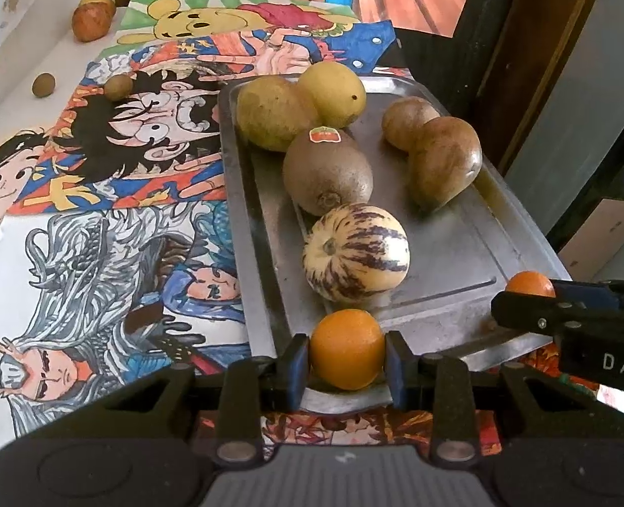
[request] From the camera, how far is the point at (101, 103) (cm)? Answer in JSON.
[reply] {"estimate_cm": 30.2}
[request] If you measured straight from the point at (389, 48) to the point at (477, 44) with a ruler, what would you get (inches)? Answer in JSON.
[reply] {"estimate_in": 26.5}
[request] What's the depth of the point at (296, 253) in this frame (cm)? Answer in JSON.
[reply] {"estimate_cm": 21.6}
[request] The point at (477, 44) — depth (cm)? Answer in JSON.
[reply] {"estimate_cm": 84.2}
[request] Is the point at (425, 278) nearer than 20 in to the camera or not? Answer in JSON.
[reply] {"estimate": true}
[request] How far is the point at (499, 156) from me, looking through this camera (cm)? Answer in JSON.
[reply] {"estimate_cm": 90.2}
